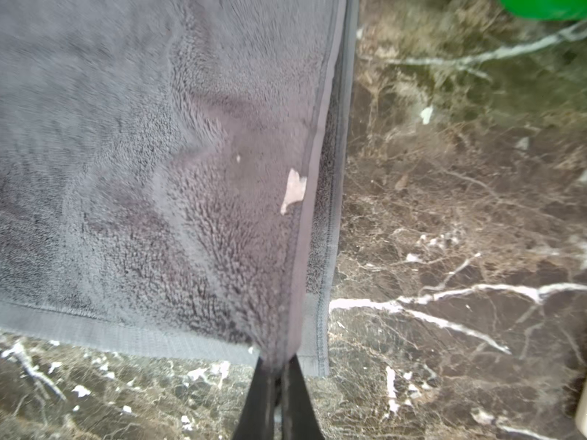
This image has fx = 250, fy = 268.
The z-distance from the camera to the spot at column 397, row 66 is 7.3 inches.
Relative to the camera, the spot at column 393, row 385 sits at a depth of 8.5 inches.
In the real scene, the spot at column 397, row 66 and the spot at column 393, row 385 are separated by 9.4 inches, point to point.
The distance between the lens and the spot at column 27, row 414 is 10.1 inches.
